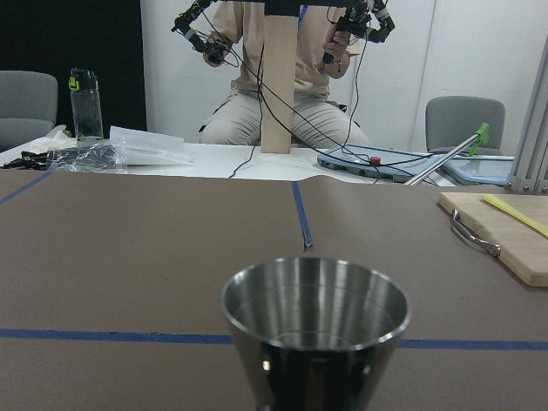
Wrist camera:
- The surface at (137,246) and the surface at (59,279): which one is nearer to the camera?
- The surface at (59,279)
- Give an estimate of the distance between the surface at (158,264) and the surface at (260,223). I need it in inches.
- 5.9 inches
- Which has the larger distance to the camera, the surface at (354,158) or the surface at (443,78)?
- The surface at (443,78)
- Depth order question: does the surface at (260,223) come after the surface at (53,84) going away from the camera? True or false?
- False
